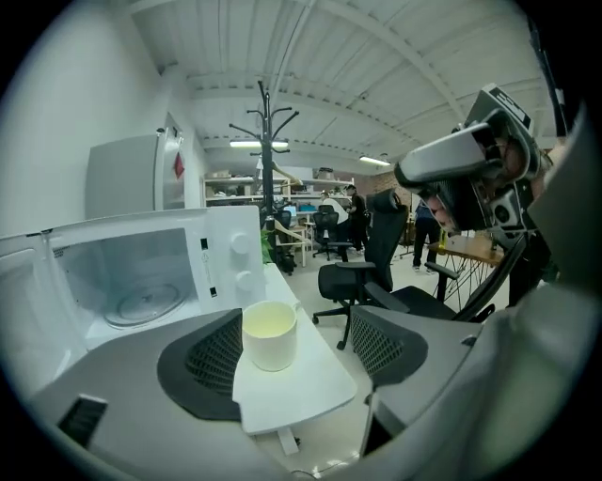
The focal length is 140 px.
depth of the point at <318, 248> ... 3.5 m
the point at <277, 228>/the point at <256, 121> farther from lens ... the point at <256, 121>
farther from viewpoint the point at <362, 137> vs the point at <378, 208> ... the point at <362, 137>
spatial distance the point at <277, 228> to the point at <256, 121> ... 2.8 m
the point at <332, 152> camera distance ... 3.7 m
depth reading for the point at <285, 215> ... 2.2 m
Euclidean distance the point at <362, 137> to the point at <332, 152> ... 1.0 m
